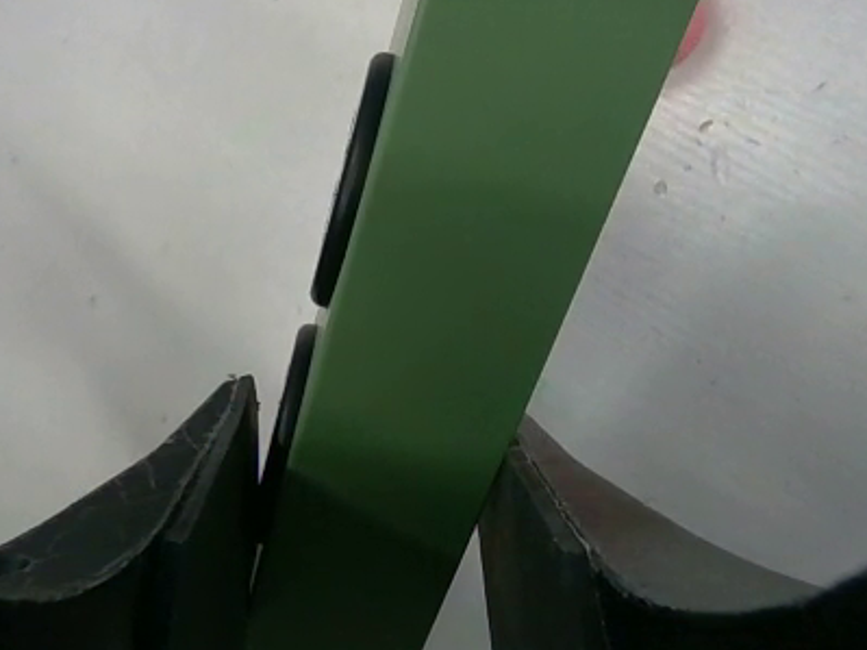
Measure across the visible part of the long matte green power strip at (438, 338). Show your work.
Physical size ≈ 2.8 cm
Edge pixels: (330, 306), (541, 368)
Apparent size = √((541 − 330)² + (368 − 306)²) = 220 px
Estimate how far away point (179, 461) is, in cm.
10.6
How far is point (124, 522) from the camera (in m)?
0.087
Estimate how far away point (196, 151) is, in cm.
32.2
